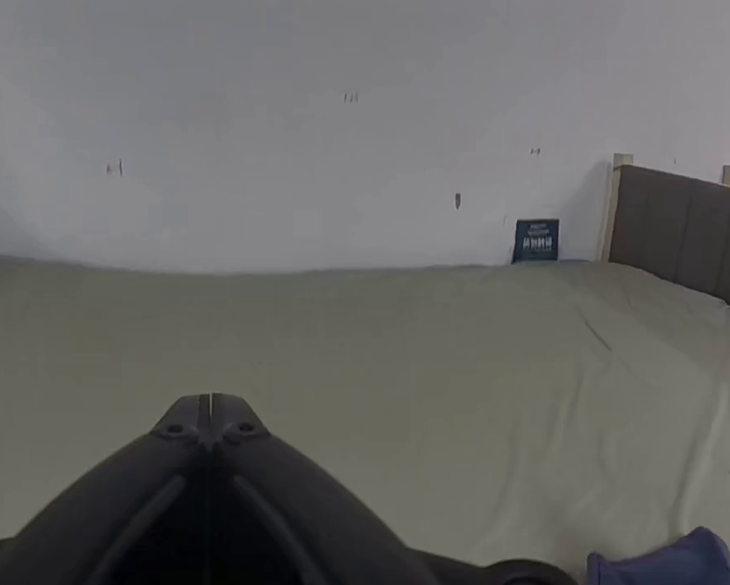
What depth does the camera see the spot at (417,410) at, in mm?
678
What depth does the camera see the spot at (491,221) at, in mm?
1422
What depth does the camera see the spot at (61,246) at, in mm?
1089
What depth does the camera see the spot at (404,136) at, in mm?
1253
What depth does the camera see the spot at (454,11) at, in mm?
1172
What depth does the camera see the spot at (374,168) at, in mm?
1259
